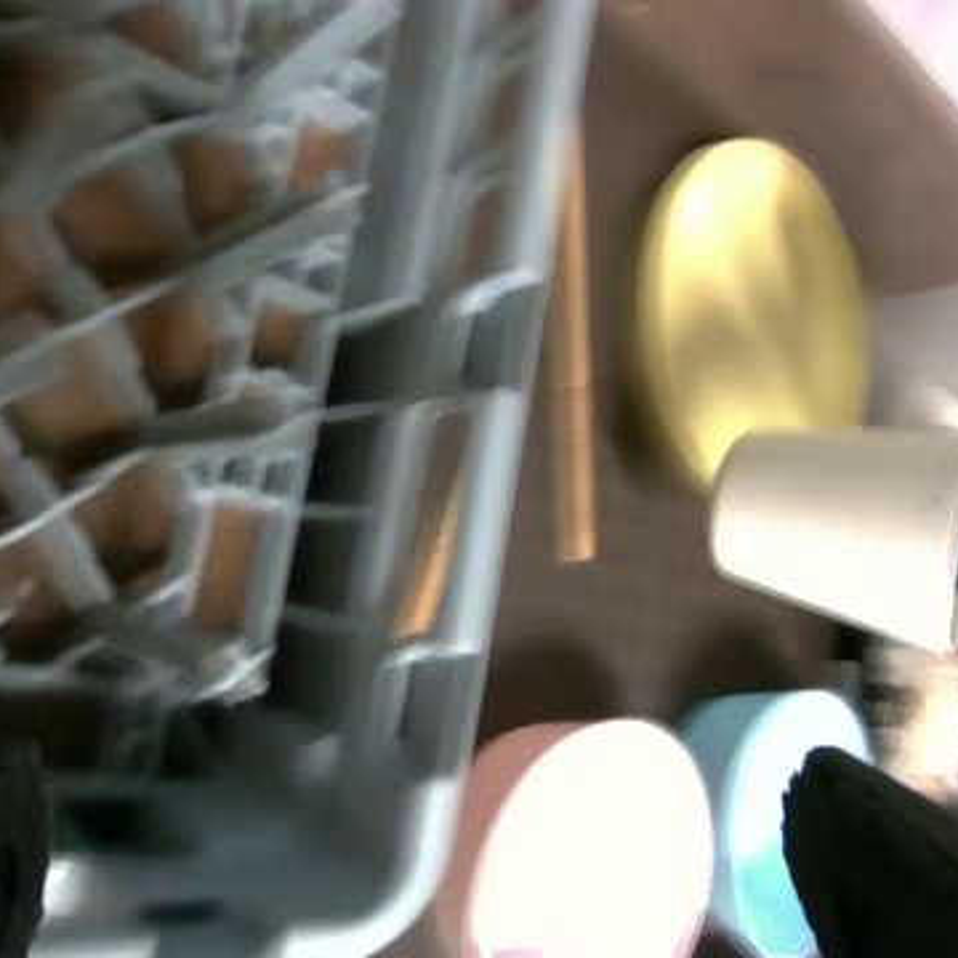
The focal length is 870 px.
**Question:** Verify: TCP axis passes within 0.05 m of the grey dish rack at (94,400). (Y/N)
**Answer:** N.

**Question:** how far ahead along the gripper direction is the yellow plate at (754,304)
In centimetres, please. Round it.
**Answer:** 37 cm.

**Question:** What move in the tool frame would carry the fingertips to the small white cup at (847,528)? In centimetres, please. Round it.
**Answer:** Right 14 cm, down 6 cm and forward 17 cm.

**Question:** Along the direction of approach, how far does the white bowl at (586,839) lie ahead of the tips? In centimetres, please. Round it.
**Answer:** 15 cm.

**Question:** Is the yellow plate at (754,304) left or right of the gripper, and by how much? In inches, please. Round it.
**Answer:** Right 7 in.

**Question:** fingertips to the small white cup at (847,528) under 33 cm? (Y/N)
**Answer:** Y.

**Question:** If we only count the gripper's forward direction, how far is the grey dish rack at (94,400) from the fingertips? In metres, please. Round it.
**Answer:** 0.16 m.

